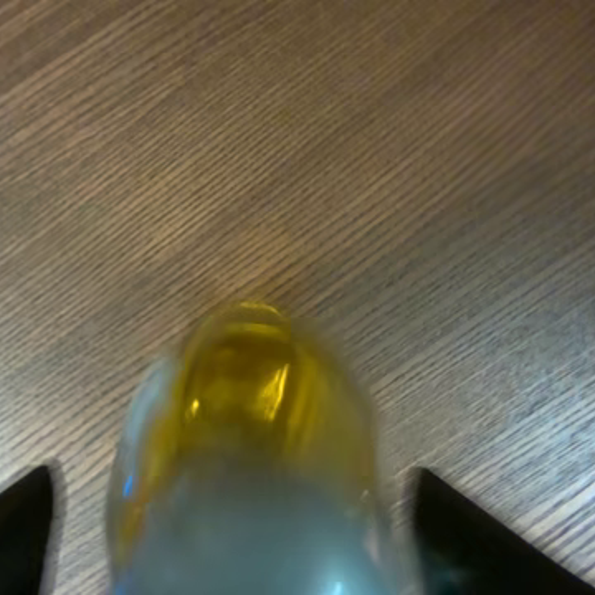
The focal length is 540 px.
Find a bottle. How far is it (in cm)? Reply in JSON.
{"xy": [243, 506], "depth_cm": 20.4}
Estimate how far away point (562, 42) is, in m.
0.210
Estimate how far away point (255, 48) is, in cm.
20.8
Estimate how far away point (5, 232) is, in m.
0.207
